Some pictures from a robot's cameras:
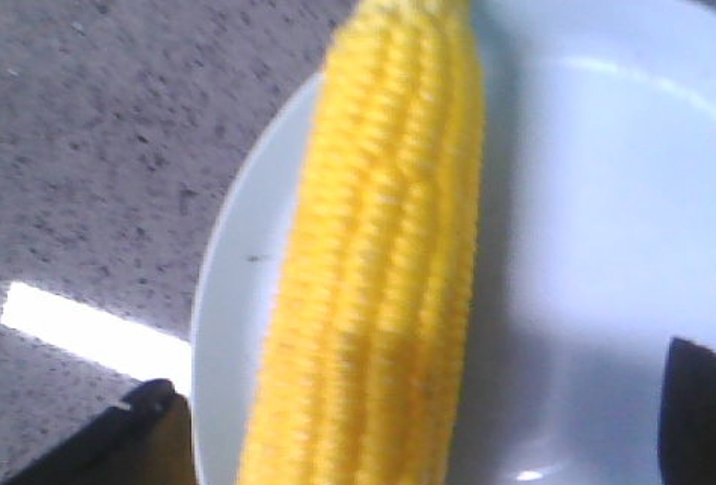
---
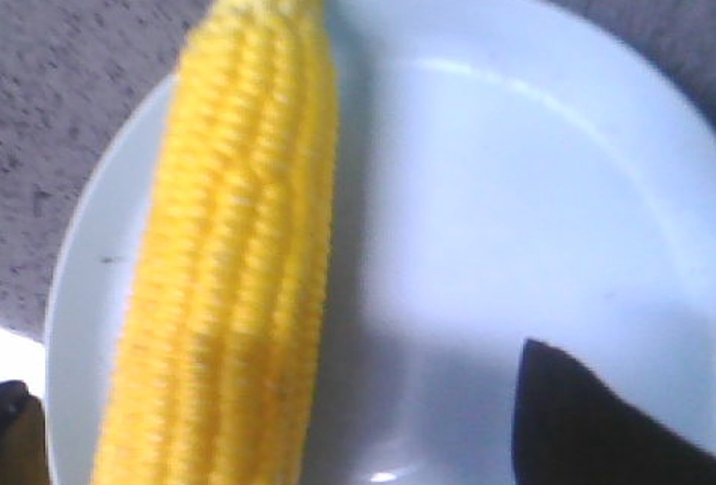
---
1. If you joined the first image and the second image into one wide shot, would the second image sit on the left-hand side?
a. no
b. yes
a. no
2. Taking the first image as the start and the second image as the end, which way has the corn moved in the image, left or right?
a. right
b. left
b. left
